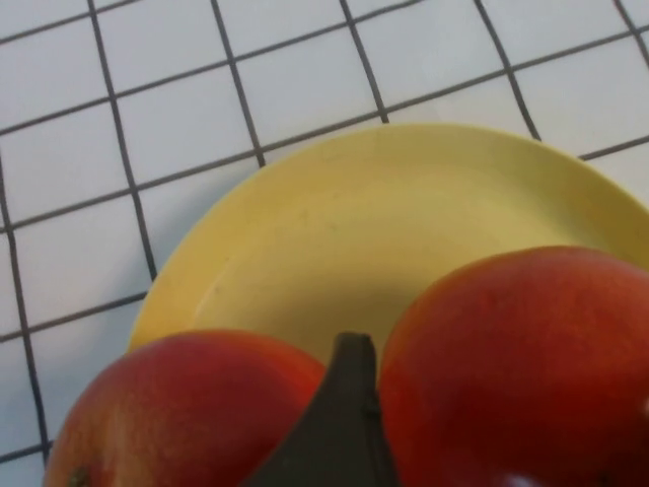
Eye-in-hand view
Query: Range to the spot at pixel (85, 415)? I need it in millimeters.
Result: 142 mm
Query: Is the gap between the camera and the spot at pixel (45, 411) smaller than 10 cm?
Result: no
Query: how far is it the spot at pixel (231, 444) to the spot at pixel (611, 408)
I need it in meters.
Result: 0.07 m
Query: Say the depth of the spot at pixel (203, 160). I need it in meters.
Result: 0.23 m
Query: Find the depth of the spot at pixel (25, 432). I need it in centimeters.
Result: 21 cm
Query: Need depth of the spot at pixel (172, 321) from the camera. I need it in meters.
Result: 0.21 m
